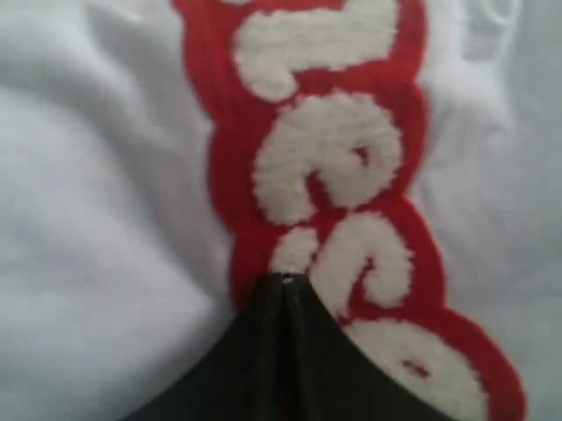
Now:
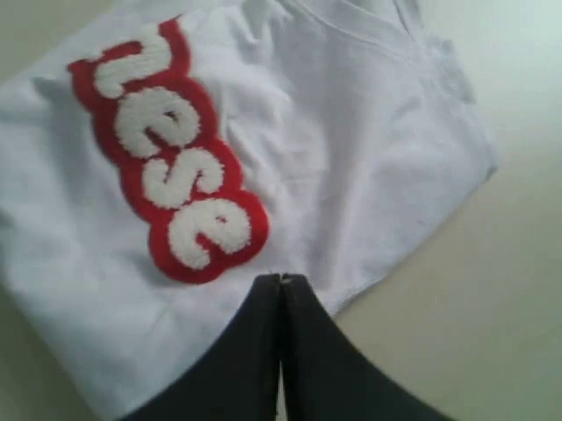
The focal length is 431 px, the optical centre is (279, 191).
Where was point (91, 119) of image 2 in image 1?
[210, 134]
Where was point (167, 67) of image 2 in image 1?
[385, 56]
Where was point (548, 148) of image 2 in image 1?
out of view
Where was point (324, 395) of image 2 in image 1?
on the gripper
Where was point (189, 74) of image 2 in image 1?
[418, 79]
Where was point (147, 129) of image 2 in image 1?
[313, 174]
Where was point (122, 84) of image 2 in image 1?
[295, 73]
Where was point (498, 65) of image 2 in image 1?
out of view
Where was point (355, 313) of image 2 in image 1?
out of view
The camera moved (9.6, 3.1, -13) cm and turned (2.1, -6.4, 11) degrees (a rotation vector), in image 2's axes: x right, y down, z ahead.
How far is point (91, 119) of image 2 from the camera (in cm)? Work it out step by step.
Same point in image 1: (210, 134)
Lens distortion: small
Corrected for the turn = (210, 134) rotated by (-2.1, 6.4, -11) degrees = (251, 160)
Parallax in x = 251 - 91 = 160 px
Pixels from centre = 251 - 279 = -28 px
Depth = (focal length · move right - pixels from centre · move ahead) / parallax = (431 · 9.6 - (-28) · (-13)) / 160 = (4137.6 - 364) / 160 = 3773.6 / 160 = 23.6 cm
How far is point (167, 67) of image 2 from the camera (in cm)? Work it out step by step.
Same point in image 1: (385, 56)
Lens distortion: small
Corrected for the turn = (385, 56) rotated by (-2.1, 6.4, -11) degrees = (409, 47)
Parallax in x = 409 - 167 = 242 px
Pixels from centre = 409 - 279 = 130 px
Depth = (focal length · move right - pixels from centre · move ahead) / parallax = (431 · 9.6 - 130 · (-13)) / 242 = (4137.6 - (-1690)) / 242 = 5827.6 / 242 = 24.1 cm
